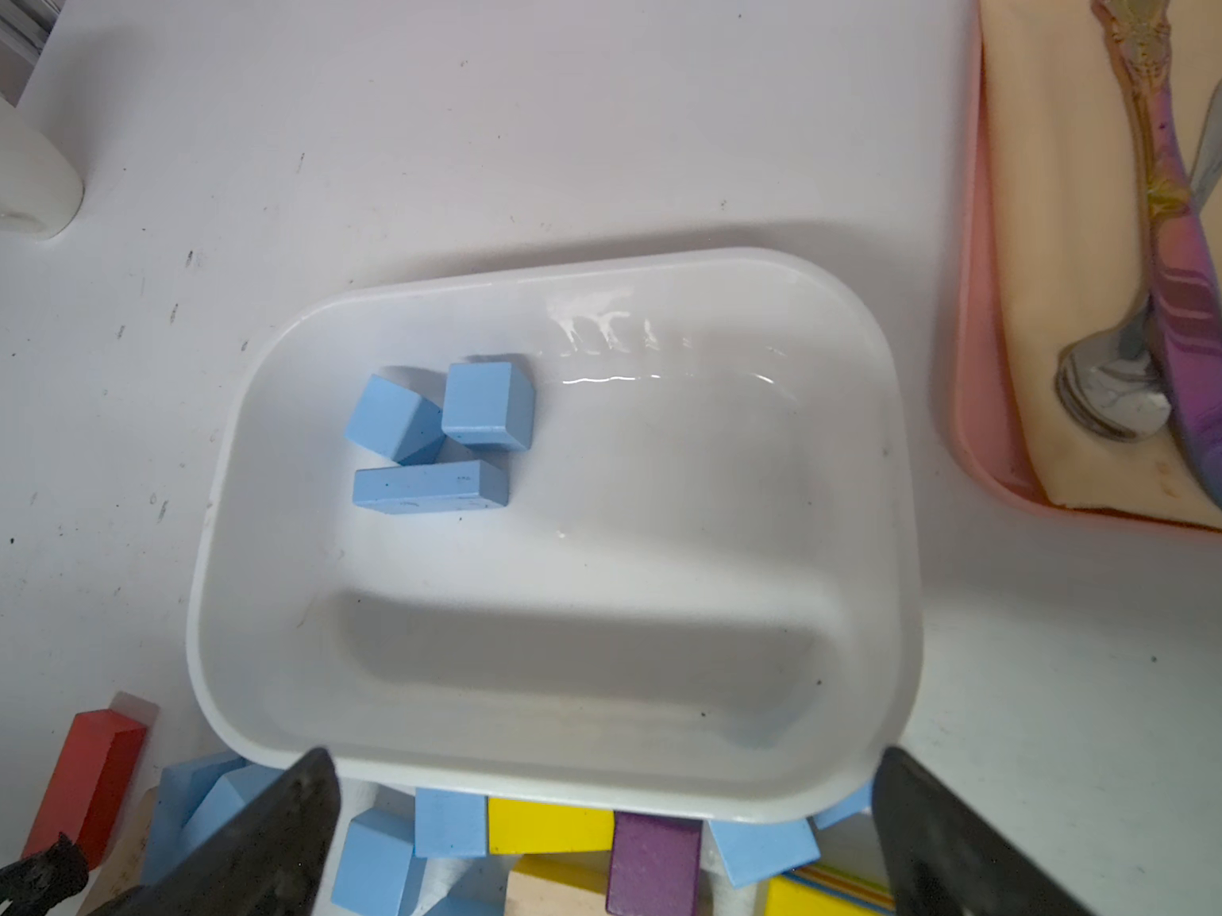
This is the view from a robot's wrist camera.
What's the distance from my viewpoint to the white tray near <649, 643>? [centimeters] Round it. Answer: Roughly 22 centimeters from the viewpoint.
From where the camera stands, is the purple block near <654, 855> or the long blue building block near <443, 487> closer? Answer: The purple block is nearer.
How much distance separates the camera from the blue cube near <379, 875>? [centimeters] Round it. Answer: That's 21 centimeters.
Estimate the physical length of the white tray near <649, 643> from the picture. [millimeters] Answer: I'd put the white tray near <649, 643> at 244 millimeters.
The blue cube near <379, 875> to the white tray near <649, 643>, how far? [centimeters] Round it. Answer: Around 13 centimeters.
